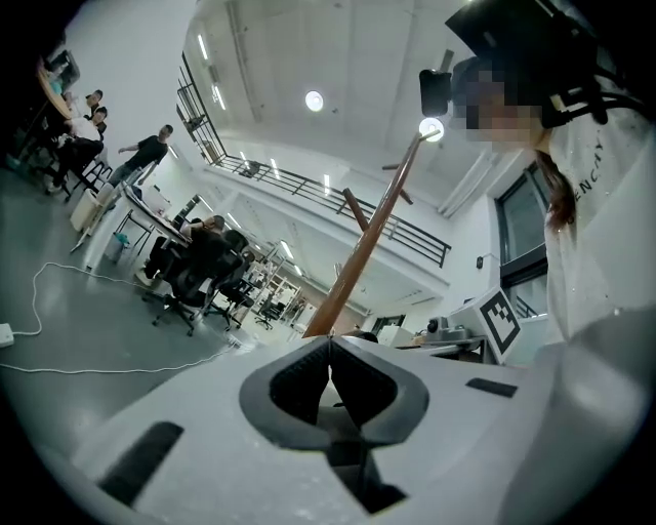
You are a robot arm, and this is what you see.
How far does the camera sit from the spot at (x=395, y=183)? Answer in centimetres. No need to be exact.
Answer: 33 centimetres
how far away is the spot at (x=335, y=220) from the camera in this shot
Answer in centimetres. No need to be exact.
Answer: 317 centimetres
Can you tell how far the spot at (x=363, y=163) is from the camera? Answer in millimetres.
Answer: 4488 millimetres
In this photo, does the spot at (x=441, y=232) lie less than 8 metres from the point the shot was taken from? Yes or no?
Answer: yes
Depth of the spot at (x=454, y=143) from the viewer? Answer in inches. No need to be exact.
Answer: 106 inches
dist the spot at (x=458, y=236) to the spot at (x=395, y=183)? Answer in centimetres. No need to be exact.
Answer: 407 centimetres
